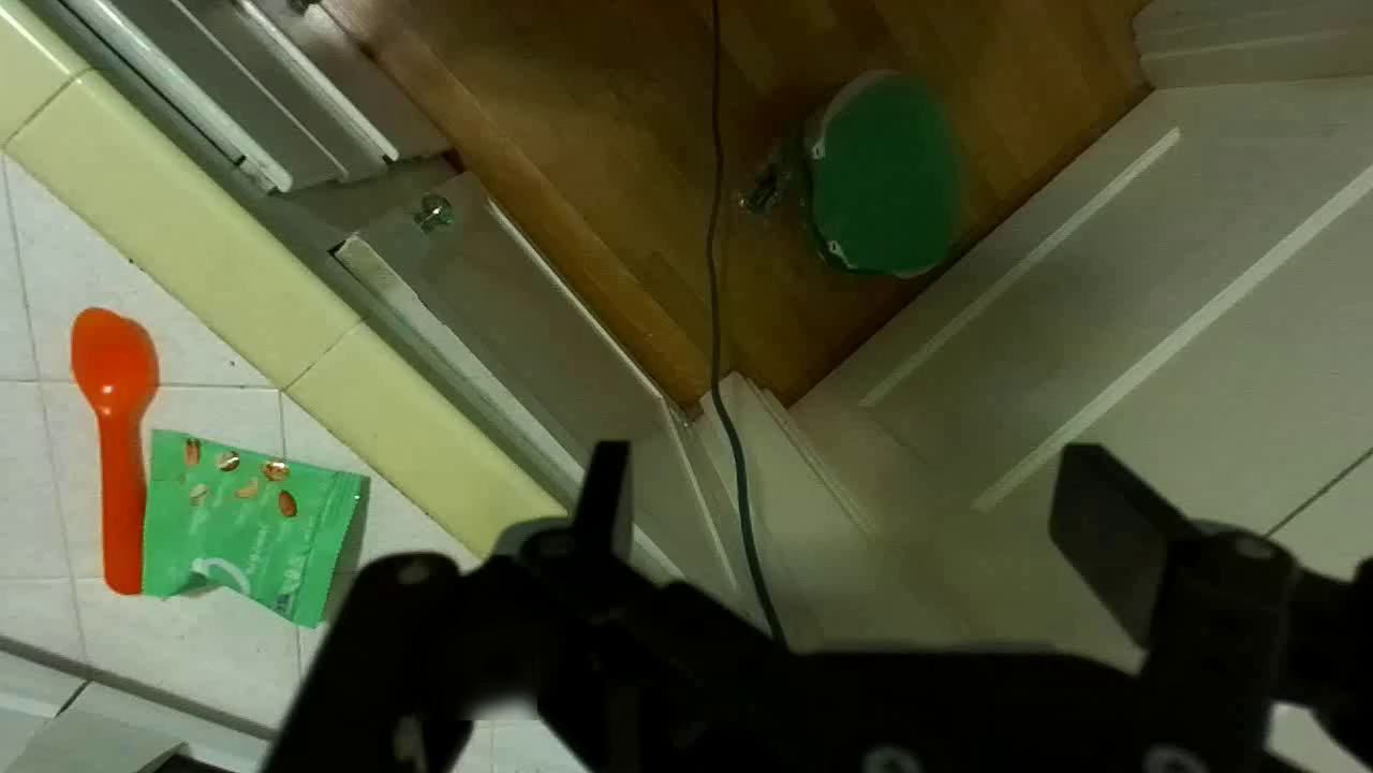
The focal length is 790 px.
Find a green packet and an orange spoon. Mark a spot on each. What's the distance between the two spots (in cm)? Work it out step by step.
Green packet: pixel (251, 526), depth ≈ 39.9 cm
Orange spoon: pixel (119, 463), depth ≈ 39.8 cm
Gap across the image ≈ 7.3 cm
Depth gap = 39.9 - 39.8 = 0.1 cm
Distance = sqrt(gap across the image^2 + depth gap^2) = sqrt(7.3^2 + 0.1^2) = 7.3 cm
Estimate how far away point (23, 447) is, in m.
0.395
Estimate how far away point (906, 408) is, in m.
1.006
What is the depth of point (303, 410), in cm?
40.8
